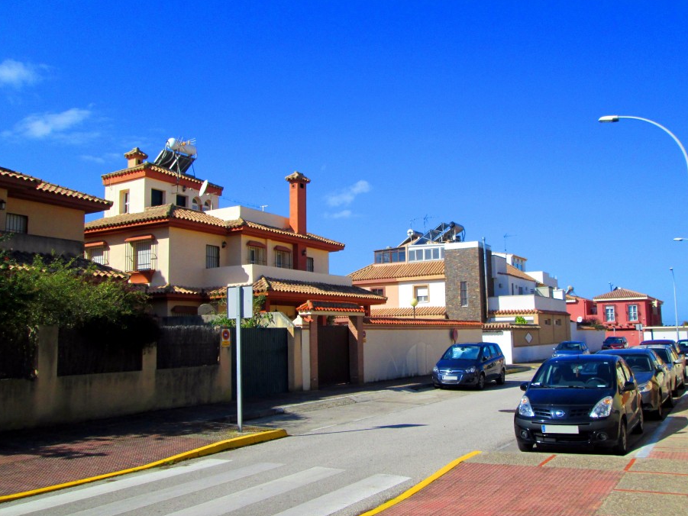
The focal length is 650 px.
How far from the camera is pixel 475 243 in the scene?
154ft

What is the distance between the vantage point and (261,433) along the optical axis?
40.2 ft

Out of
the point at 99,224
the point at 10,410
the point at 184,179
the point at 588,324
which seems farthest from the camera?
the point at 588,324

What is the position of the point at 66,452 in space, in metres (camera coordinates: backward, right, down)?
(-10.83, -4.60, 3.23)

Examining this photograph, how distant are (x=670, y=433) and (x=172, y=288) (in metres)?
21.7

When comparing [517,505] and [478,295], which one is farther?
[478,295]

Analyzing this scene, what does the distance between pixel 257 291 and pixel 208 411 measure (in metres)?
12.5

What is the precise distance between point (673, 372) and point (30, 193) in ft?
69.0

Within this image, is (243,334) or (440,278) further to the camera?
(440,278)

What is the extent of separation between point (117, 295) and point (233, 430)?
168 inches

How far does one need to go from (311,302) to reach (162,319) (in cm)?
486

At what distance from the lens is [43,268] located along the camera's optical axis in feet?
46.4

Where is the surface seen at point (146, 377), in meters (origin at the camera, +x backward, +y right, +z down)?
(-15.12, -4.59, 2.78)

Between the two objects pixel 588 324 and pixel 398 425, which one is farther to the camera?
pixel 588 324

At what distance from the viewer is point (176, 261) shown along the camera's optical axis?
2964 cm

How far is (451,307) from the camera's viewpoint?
4736 centimetres

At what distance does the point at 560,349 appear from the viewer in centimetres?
3508

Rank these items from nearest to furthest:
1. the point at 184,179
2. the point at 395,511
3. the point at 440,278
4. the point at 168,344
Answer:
the point at 395,511 < the point at 168,344 < the point at 184,179 < the point at 440,278

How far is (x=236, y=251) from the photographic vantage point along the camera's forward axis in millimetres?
31925

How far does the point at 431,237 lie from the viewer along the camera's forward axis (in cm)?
5769

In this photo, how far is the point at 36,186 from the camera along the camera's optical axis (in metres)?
21.5

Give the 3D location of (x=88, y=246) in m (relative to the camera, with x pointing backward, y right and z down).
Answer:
(-32.05, -12.53, -0.58)

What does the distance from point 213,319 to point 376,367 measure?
6.81 m
